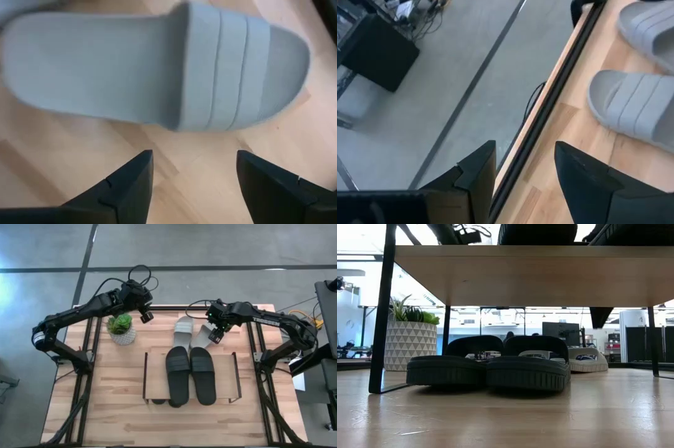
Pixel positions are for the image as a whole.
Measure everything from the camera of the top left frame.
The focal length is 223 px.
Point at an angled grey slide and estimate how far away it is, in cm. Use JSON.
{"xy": [166, 75], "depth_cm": 18.8}
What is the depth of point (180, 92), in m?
0.170
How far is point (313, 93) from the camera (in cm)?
24.5
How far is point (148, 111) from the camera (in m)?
0.195
